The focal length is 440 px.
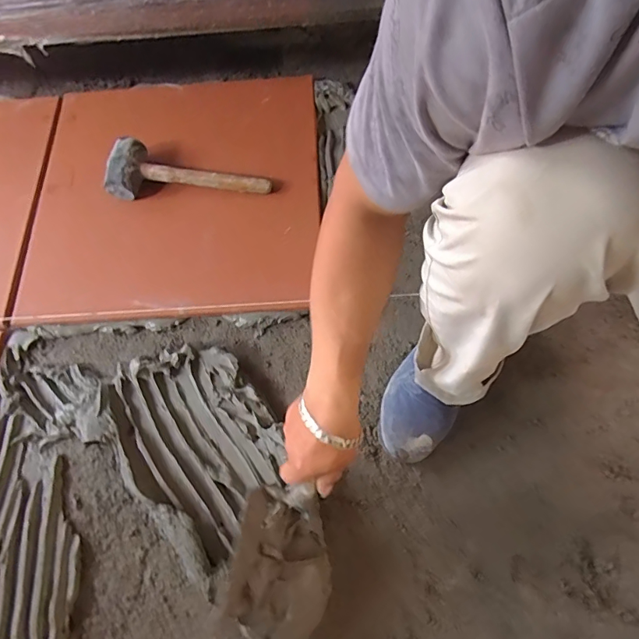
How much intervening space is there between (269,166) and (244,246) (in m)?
0.172

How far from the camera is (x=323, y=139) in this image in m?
0.829

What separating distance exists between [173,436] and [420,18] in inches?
22.88

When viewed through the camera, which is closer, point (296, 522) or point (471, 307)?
point (471, 307)

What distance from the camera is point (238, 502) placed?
1.945 ft

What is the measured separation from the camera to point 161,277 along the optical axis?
2.385 feet

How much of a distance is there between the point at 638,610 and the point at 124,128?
1.085 meters

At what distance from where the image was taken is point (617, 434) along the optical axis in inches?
24.31

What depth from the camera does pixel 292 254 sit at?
757mm

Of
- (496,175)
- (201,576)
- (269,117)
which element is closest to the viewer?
(496,175)

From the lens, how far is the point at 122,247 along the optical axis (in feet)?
2.484

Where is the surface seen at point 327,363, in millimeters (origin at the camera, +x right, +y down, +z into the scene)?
(8, 44, 445)

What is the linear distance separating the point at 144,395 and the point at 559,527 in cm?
59.6

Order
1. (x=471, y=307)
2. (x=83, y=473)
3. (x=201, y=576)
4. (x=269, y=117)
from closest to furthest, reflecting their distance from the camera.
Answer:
1. (x=471, y=307)
2. (x=201, y=576)
3. (x=83, y=473)
4. (x=269, y=117)

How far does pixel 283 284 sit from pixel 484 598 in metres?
0.525

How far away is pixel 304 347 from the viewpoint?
684mm

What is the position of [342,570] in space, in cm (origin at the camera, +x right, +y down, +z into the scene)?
(2.9, 31.9, 56.4)

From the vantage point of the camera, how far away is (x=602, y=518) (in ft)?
1.896

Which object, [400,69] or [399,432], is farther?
[399,432]

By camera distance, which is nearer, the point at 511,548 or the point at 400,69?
the point at 400,69

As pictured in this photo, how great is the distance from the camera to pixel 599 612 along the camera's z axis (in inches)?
21.09

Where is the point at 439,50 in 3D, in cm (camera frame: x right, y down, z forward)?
(5.7, -12.8, 21.2)

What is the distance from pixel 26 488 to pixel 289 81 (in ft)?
2.734
